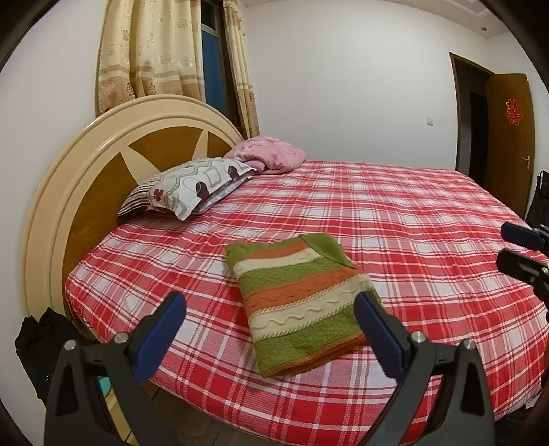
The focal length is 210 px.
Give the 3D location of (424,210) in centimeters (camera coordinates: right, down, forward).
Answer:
(55.5, -8.2, 58.8)

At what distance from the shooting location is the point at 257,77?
178.9cm

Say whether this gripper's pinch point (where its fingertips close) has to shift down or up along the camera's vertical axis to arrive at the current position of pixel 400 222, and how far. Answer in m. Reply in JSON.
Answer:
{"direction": "up", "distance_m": 0.068}

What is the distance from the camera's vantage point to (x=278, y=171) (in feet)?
3.806

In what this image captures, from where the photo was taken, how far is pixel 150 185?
653mm

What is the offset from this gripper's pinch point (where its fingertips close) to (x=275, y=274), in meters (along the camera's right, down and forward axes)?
(0.011, 0.028, 0.185)

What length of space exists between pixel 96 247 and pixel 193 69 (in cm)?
119.6

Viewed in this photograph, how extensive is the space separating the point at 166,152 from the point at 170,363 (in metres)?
0.997

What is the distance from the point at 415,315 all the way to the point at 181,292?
411 mm

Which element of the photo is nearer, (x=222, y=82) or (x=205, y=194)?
(x=205, y=194)

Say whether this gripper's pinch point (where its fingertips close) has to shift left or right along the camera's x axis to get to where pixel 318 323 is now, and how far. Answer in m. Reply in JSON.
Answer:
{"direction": "right", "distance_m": 0.062}

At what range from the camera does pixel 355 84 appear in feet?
5.311

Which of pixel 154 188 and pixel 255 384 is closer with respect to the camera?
pixel 255 384

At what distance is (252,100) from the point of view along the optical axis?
1.585m

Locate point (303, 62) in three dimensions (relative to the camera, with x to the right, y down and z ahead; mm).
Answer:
(365, -1780, 1620)

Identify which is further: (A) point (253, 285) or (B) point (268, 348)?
(A) point (253, 285)

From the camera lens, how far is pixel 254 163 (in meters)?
1.158

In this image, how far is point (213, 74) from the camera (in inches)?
51.16

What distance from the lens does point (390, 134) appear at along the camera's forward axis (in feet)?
5.794

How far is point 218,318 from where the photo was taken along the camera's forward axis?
0.308 metres

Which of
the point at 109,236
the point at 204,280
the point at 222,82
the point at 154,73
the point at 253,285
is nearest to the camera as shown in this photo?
the point at 253,285

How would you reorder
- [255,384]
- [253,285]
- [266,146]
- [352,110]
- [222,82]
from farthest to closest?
[352,110], [222,82], [266,146], [253,285], [255,384]

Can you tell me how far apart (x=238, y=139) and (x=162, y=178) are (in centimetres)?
109.1

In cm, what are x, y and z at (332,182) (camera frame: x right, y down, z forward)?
(30.2, -24.1, 92.7)

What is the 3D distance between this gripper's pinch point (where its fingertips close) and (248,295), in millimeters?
169

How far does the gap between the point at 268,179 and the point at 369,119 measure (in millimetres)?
1578

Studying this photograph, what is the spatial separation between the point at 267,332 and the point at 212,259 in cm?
25.3
